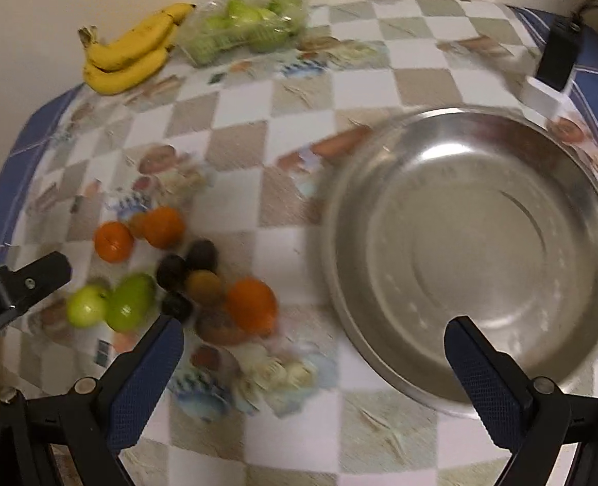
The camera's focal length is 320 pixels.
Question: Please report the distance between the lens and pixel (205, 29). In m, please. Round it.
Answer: 0.36

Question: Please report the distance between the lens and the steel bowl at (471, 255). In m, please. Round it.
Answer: 0.21

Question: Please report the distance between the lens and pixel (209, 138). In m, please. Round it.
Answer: 0.31

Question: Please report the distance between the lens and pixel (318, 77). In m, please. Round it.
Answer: 0.31

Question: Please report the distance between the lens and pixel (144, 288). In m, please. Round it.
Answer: 0.23

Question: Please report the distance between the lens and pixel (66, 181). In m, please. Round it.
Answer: 0.35

